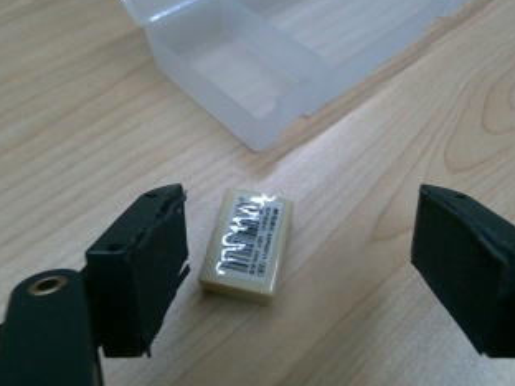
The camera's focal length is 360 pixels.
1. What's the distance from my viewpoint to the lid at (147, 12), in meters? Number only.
0.151
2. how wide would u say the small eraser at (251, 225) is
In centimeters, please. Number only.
2.2
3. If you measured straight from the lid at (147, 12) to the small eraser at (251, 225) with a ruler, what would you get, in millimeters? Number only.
105
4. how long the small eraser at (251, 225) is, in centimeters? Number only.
3.3
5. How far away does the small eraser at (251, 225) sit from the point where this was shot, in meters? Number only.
0.112
